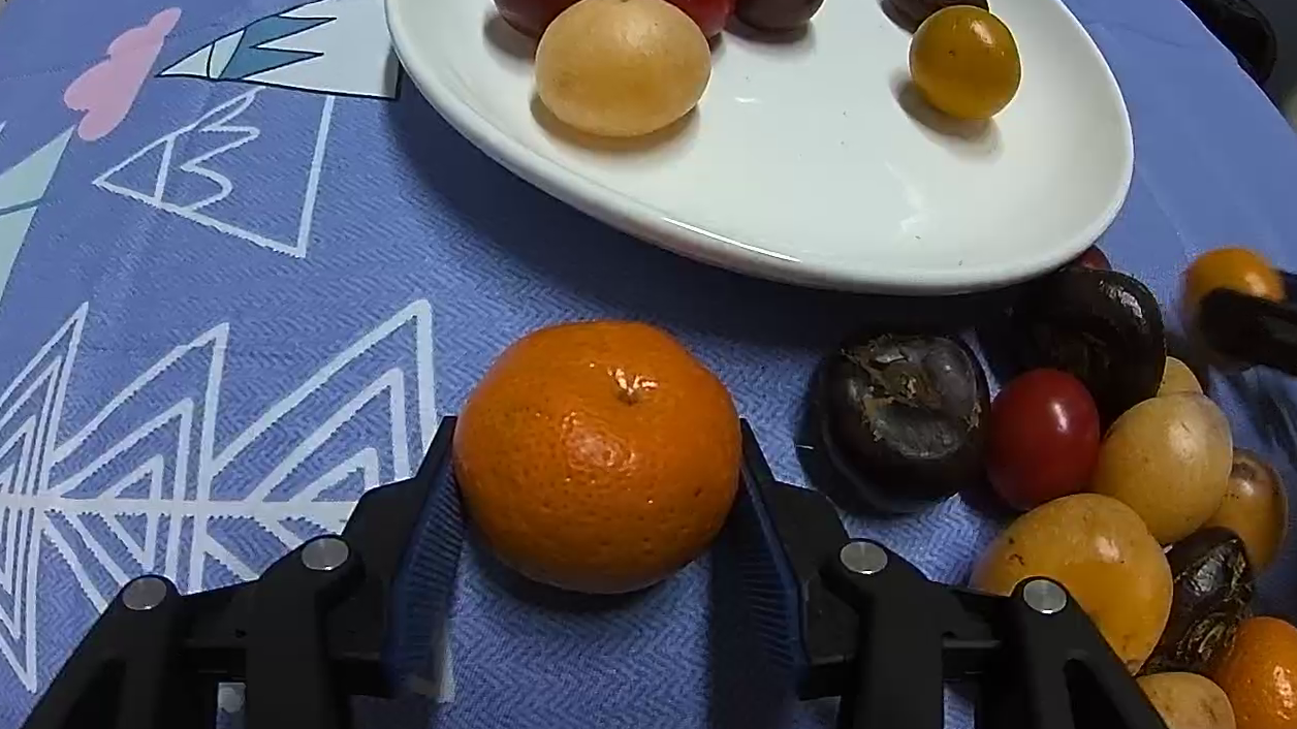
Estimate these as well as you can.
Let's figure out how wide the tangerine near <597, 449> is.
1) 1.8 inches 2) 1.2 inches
1) 1.8 inches
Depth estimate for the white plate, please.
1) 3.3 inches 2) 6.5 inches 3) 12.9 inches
2) 6.5 inches
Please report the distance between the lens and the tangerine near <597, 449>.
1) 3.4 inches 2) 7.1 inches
1) 3.4 inches
